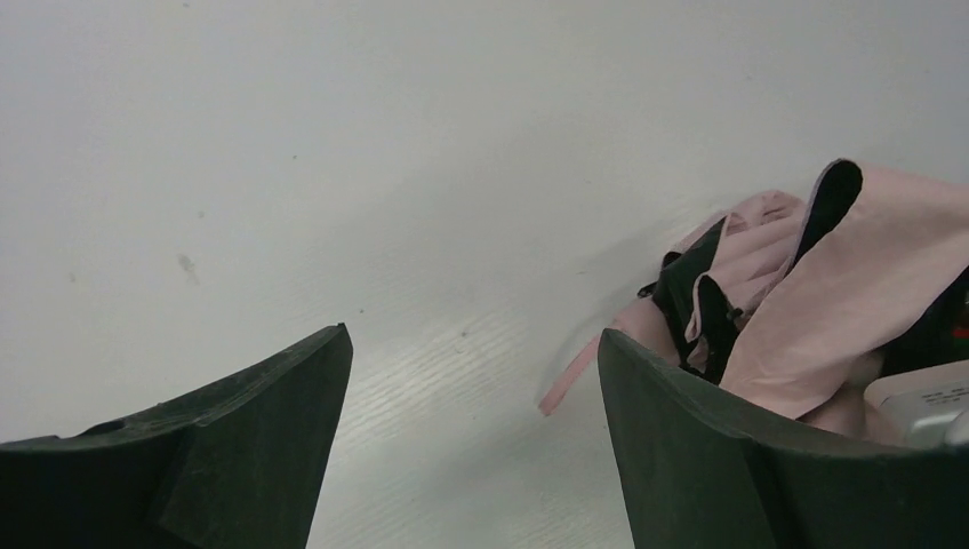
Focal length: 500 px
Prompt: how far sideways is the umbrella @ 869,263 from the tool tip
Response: Right: 14.4 centimetres

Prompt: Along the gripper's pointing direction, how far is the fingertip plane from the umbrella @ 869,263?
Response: 3.9 centimetres

